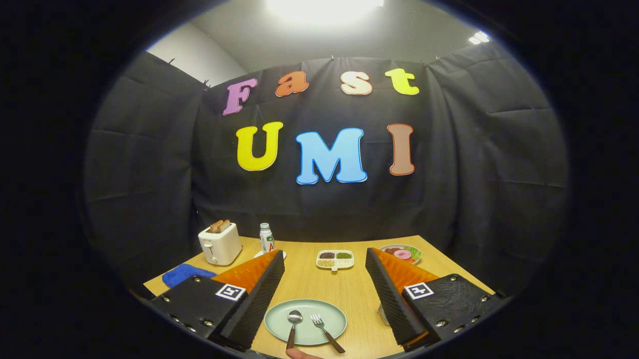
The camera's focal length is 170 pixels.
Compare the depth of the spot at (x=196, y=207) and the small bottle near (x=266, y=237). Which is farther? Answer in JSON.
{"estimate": "spot at (x=196, y=207)"}

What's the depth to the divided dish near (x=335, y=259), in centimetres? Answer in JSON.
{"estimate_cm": 62.2}

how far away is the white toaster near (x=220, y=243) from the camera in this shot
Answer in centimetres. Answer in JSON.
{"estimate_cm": 53.3}

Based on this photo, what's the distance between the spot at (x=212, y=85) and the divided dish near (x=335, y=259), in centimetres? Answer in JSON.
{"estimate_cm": 183.8}

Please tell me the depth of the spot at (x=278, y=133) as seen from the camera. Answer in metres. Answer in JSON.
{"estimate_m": 0.855}

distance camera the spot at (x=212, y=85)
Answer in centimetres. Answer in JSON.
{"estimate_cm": 107.7}

